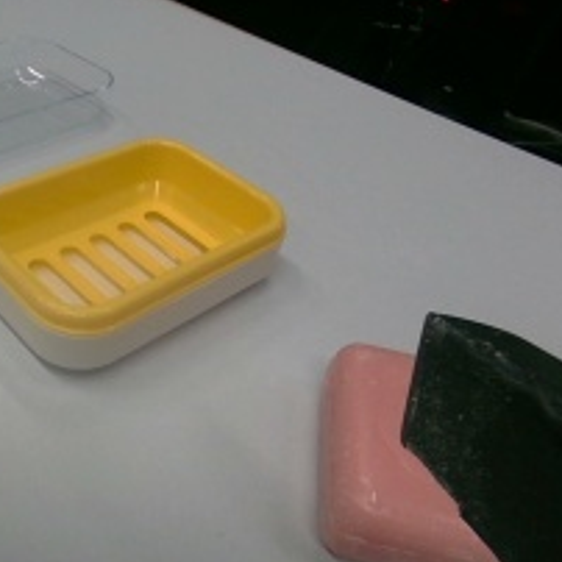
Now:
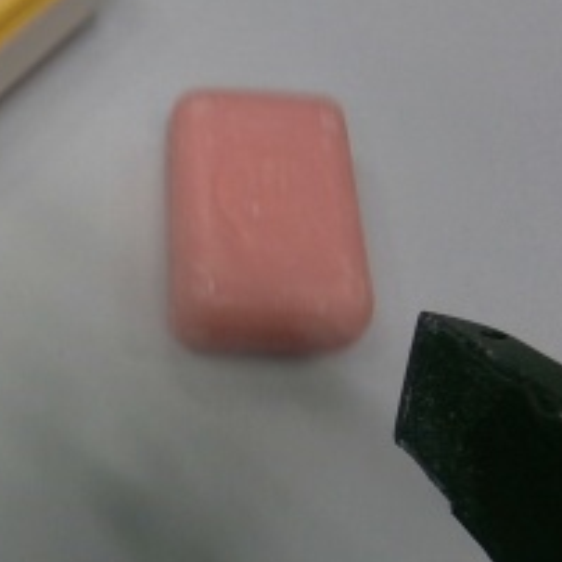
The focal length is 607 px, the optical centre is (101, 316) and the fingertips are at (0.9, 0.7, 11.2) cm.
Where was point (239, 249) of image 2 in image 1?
[398, 472]
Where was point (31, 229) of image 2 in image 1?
[203, 426]
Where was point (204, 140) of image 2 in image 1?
[367, 380]
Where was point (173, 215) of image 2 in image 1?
[336, 435]
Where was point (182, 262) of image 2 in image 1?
[344, 472]
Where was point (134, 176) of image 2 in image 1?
[293, 403]
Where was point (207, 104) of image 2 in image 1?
[369, 354]
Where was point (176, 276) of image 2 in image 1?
[336, 485]
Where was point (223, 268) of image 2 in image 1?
[384, 485]
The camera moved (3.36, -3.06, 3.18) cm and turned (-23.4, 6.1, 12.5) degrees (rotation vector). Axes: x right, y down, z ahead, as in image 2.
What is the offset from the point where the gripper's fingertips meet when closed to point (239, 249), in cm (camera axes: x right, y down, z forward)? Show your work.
Match in image 1: (398, 472)
Lens distortion: small
Without the rotation = (398, 472) rotated by (23.4, -6.1, -12.5) degrees = (320, 162)
Parallax in y = 162 - 249 = -87 px
Pixels from centre = 162 - 316 = -154 px
Depth = (focal length × move down - pixels from centre × move ahead) / parallax = (607 × (-3.06) - (-154) × 3.18) / (-87) = (-1857.42 - (-489.72)) / (-87) = -1367.7 / (-87) = 15.7 cm
Right of the camera = (x - centre x) × depth / focal length = (239 - 101) × 15.7 / 607 = 3.6 cm
Down from the camera = (y - centre y) × depth / focal length = (249 - 316) × 15.7 / 607 = -1.7 cm
Offset = (right, down, depth) - fingertips = (3.6, -1.7, 15.7) - (0.9, 0.7, 11.2) = (2.7, -2.4, 4.5) cm
If I closed now, would that point be between the fingertips? no
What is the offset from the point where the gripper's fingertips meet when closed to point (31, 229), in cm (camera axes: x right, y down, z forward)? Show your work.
Match in image 1: (203, 426)
Lens distortion: small
Without the rotation = (203, 426) rotated by (23.4, -6.1, -12.5) degrees = (132, 158)
Parallax in x = 132 - 31 = 101 px
Pixels from centre = 132 - 101 = 31 px
Depth = (focal length × move right - pixels from centre × move ahead) / parallax = (607 × 3.36 - 31 × 3.18) / 101 = (2039.52 - 98.58) / 101 = 1940.94 / 101 = 19.2 cm
Right of the camera = (x - centre x) × depth / focal length = (31 - 101) × 19.2 / 607 = -2.2 cm
Down from the camera = (y - centre y) × depth / focal length = (229 - 316) × 19.2 / 607 = -2.8 cm
Offset = (right, down, depth) - fingertips = (-2.2, -2.8, 19.2) - (0.9, 0.7, 11.2) = (-3.1, -3.5, 8.0) cm
If I closed now, would that point be between the fingertips? no
